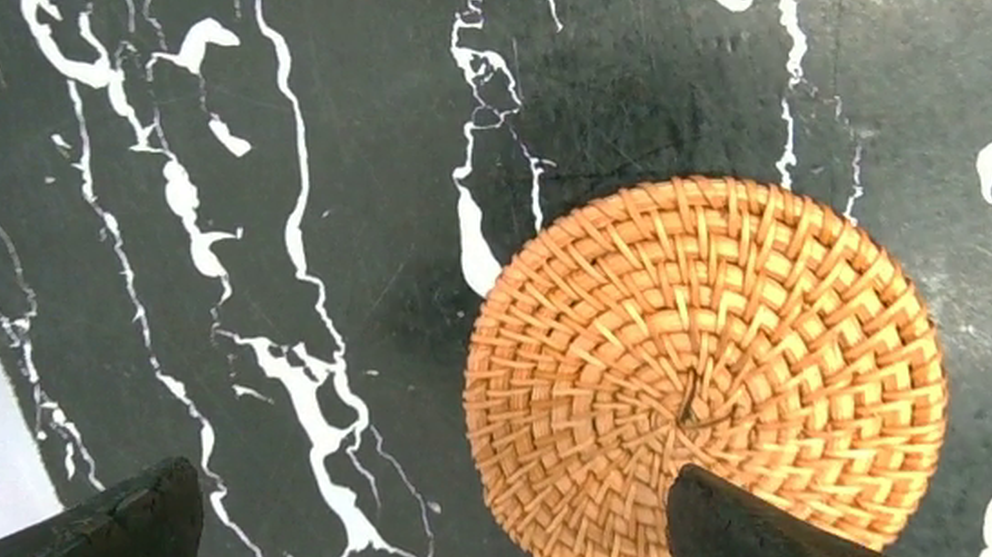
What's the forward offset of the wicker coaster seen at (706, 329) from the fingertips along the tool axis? about 2.7 cm
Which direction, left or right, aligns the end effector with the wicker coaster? right
